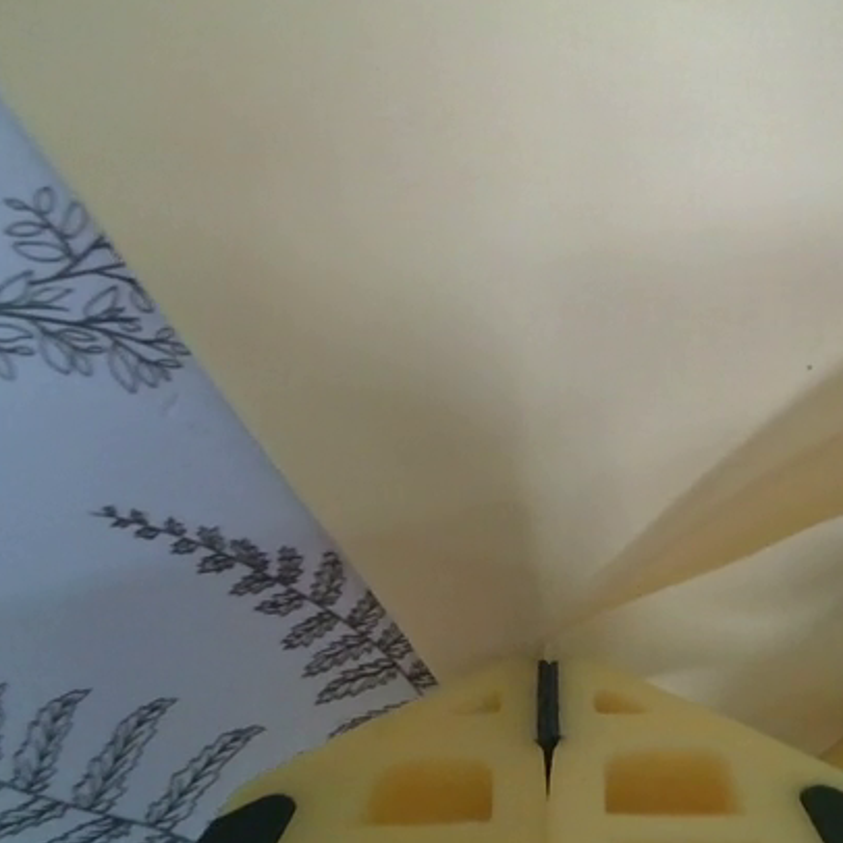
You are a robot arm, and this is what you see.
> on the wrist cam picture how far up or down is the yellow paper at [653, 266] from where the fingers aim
Up by 4.6 centimeters.
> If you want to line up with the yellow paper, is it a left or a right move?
Right.
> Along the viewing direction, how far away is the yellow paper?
8.9 centimeters.
